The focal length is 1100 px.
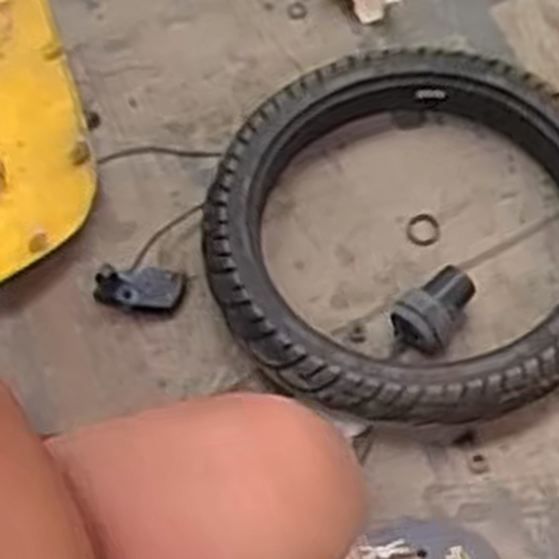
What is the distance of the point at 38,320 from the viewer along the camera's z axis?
96.3 cm

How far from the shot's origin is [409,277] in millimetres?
976

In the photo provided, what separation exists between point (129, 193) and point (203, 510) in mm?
608

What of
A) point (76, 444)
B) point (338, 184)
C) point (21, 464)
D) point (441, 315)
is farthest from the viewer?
point (338, 184)

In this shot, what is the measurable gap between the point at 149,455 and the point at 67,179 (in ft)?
1.886

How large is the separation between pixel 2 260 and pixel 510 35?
20.52 inches

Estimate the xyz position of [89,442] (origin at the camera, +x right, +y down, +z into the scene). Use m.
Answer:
(-0.079, 0.067, 0.451)

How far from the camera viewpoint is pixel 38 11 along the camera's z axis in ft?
3.507

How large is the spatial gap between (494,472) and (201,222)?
327 millimetres

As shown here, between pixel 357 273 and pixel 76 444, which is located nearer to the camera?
pixel 76 444

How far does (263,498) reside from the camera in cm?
42.4

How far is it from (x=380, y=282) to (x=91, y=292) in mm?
253

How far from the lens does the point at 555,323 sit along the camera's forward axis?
883 mm

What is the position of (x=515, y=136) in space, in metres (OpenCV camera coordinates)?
(0.210, -0.126, 0.994)

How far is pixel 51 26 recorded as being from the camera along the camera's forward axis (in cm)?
107.0

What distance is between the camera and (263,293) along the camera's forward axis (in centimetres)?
89.9

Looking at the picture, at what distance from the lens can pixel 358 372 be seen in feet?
2.840

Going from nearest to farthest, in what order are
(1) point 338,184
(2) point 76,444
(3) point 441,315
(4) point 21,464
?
(4) point 21,464
(2) point 76,444
(3) point 441,315
(1) point 338,184

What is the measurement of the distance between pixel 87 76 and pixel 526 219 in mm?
429

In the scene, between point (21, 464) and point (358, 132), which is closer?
point (21, 464)

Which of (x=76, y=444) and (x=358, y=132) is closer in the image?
(x=76, y=444)

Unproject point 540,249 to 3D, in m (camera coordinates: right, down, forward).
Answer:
(0.231, -0.026, 0.979)

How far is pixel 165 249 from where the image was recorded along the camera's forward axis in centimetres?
97.3
